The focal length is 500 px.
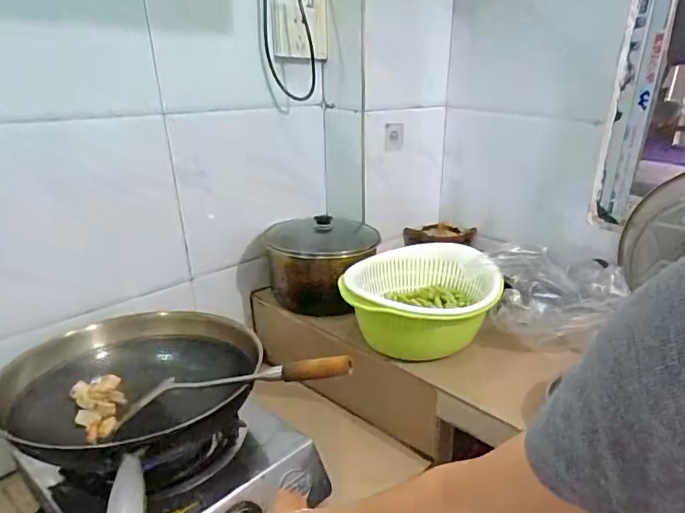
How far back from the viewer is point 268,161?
109.5cm

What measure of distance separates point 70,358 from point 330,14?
0.801m

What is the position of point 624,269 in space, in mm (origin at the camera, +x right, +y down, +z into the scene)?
(545, 25, 893)

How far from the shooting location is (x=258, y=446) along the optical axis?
2.467 ft

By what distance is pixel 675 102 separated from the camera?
1764 millimetres

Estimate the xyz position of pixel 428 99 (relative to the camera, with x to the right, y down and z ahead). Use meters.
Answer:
(0.307, -0.532, 1.737)

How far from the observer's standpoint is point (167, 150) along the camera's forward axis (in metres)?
0.914

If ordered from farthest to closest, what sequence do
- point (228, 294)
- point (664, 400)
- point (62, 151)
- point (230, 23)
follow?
point (228, 294)
point (230, 23)
point (62, 151)
point (664, 400)

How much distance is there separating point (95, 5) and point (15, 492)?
0.749 meters

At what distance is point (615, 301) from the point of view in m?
0.836

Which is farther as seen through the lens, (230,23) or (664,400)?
(230,23)

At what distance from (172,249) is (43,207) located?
206 millimetres

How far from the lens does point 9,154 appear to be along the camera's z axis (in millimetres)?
775

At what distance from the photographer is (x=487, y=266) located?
859 mm

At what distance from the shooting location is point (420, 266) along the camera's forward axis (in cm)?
99.2

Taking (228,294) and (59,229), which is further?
(228,294)

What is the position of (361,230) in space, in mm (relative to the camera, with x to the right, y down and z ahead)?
(46, -50, 1052)

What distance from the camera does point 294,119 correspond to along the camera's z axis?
41.89 inches

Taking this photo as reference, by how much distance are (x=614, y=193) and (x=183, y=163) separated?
847mm

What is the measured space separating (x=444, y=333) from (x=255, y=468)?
35.3 centimetres

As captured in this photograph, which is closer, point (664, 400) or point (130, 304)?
point (664, 400)

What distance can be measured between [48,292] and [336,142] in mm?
601

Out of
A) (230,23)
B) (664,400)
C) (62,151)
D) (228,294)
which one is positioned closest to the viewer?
(664,400)
